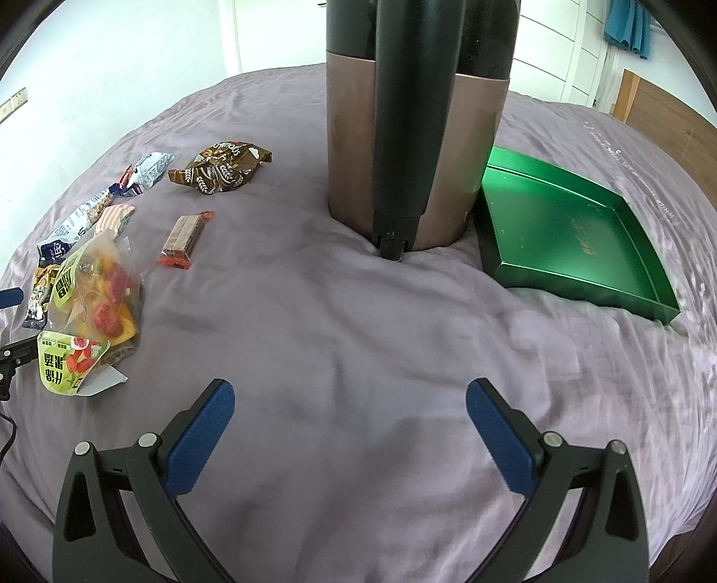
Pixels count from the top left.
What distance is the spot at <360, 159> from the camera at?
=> 17 centimetres.
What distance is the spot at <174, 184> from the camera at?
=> 25 centimetres.
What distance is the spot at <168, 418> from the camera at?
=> 11 centimetres.
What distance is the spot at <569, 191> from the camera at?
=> 29 centimetres.
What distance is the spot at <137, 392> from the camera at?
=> 12 centimetres.
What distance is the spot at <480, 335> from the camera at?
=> 15 centimetres.
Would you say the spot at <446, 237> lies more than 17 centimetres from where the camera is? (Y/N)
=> Y.
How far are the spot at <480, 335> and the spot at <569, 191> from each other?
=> 33 centimetres.
